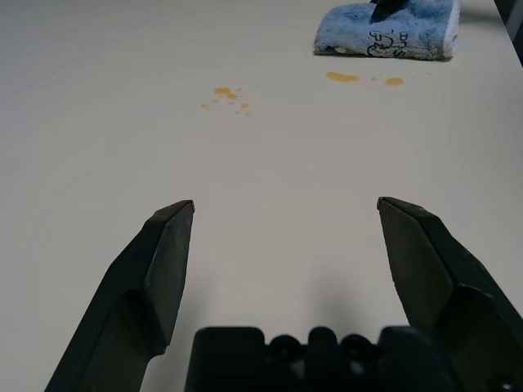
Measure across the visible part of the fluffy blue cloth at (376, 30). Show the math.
Real size ≈ 16.4 cm
Edges: (318, 30), (457, 30)
Size in pixels = 457 - 318 = 139 px
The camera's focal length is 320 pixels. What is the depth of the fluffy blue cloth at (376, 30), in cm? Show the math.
Distance = focal length * real size / size in pixels = 320 * 16.4 / 139 = 37.8 cm
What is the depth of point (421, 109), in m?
0.30
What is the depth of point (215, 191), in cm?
23.7
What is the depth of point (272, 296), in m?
0.17
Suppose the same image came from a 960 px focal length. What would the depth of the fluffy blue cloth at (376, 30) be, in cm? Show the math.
Distance = focal length * real size / size in pixels = 960 * 16.4 / 139 = 113.3 cm
